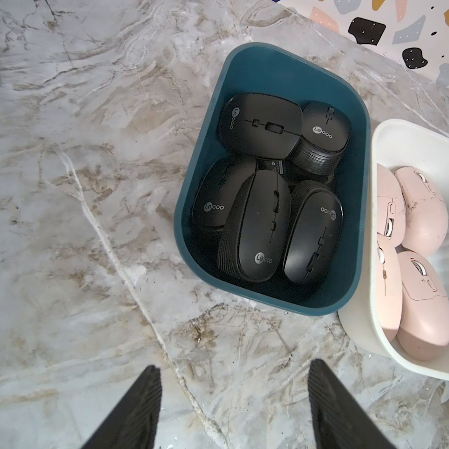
the black mouse near 253,237 end-to-end length:
87 millimetres
the black mouse near 253,237 depth:
196 millimetres
